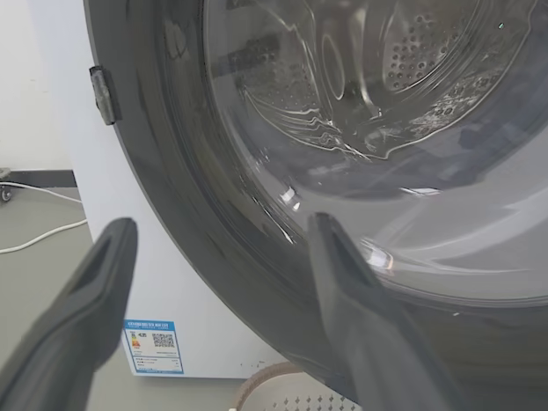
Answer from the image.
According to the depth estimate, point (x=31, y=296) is 787 mm from the camera.
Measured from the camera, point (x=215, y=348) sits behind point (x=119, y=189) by 136 mm.
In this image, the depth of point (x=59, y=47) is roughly 344 mm.
